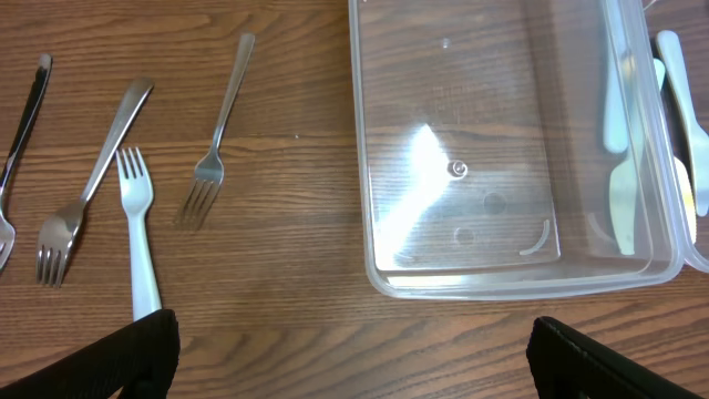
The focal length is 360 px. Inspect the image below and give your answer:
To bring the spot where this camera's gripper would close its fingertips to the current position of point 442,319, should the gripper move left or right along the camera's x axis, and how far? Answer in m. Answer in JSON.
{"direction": "right", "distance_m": 0.071}

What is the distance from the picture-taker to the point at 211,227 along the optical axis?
29.2 centimetres

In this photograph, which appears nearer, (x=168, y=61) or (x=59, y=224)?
(x=59, y=224)

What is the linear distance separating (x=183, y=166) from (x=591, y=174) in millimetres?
352

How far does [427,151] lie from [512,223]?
0.310 ft

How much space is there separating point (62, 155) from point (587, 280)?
1.307ft

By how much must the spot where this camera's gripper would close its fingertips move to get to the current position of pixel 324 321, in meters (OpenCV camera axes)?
(-0.024, 0.062, 0.187)

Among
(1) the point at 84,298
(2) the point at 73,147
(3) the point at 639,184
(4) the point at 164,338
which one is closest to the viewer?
(4) the point at 164,338

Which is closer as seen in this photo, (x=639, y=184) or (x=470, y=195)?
(x=639, y=184)

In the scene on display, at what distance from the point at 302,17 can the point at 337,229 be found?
200 millimetres

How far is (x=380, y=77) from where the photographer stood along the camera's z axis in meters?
0.324

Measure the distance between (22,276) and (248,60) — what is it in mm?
252

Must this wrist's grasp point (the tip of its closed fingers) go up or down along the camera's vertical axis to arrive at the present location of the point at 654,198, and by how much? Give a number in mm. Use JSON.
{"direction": "up", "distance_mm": 35}

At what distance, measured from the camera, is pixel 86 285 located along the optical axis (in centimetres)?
28.0

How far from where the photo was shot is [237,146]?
1.004ft

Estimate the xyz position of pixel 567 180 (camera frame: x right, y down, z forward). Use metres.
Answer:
(0.186, -0.018, 0.313)

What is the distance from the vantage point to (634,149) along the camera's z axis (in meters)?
0.230

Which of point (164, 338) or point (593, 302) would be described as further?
point (593, 302)

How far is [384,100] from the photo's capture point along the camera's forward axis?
0.320 meters

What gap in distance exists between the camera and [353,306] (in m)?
0.286

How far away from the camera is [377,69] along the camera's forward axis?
32.5 cm

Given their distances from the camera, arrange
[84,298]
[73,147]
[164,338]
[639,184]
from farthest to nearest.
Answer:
[73,147] → [84,298] → [639,184] → [164,338]

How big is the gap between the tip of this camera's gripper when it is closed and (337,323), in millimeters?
198

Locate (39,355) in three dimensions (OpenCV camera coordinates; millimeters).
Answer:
(-239, 117, 269)

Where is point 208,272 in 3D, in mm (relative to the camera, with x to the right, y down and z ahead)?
(-117, 57, 286)

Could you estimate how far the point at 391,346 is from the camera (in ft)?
0.924

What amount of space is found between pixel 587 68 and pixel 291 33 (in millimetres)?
277
